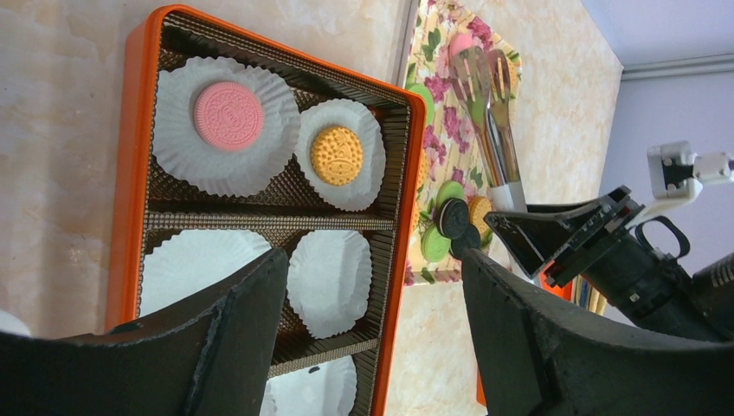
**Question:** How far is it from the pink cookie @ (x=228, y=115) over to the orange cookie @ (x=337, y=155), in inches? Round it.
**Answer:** 4 inches

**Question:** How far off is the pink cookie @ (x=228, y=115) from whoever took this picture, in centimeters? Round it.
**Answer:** 24 centimeters

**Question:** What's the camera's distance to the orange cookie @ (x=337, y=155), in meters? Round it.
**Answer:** 0.30 meters

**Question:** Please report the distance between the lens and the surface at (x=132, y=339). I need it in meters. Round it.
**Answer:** 0.06 meters

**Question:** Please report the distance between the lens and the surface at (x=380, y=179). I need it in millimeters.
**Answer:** 329 millimeters

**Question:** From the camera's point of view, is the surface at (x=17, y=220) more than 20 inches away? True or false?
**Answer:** False

